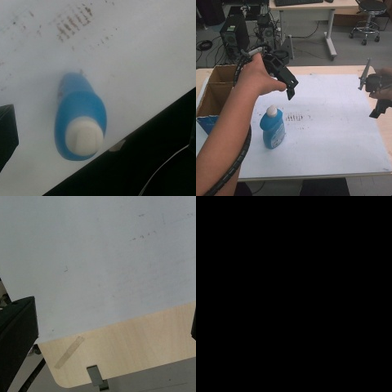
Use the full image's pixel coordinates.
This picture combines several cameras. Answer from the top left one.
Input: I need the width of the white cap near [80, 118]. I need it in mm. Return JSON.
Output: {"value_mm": 32}
